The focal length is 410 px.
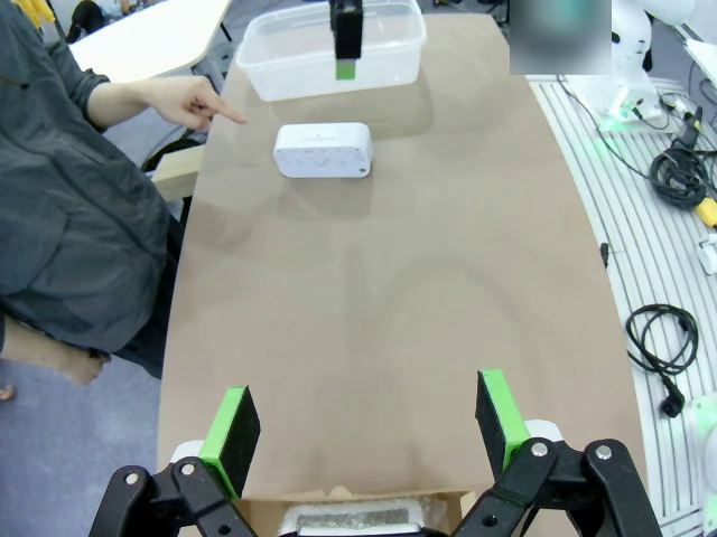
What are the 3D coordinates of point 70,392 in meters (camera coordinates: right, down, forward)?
(-1.341, 0.540, 1.476)

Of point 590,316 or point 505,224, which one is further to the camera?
point 505,224

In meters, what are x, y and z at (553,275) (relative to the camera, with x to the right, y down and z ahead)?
(0.247, 0.001, 0.486)

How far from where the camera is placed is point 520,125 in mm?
607

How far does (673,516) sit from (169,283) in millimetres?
968

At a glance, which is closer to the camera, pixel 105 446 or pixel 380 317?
pixel 380 317

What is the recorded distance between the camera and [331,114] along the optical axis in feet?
2.17

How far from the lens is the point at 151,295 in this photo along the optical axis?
63.5 centimetres

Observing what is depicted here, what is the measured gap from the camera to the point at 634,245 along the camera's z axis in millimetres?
632

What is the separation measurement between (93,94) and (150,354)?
48.5cm

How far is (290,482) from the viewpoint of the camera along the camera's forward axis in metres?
0.41

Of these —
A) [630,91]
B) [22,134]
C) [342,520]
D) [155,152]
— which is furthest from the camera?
[155,152]

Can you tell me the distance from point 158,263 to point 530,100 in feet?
2.35

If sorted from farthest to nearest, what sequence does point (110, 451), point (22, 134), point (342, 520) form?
point (110, 451) → point (22, 134) → point (342, 520)

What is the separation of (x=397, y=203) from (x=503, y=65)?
1.302 feet

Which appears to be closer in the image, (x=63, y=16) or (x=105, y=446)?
(x=105, y=446)

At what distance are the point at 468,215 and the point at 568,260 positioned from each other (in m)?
0.15

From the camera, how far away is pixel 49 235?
43.7 cm

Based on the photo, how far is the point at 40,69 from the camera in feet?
1.28

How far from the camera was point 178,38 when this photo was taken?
3.017 ft

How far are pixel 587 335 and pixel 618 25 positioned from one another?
623mm

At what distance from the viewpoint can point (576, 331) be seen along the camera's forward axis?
1.474 feet

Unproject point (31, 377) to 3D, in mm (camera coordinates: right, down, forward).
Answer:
(-1666, 520, 1523)
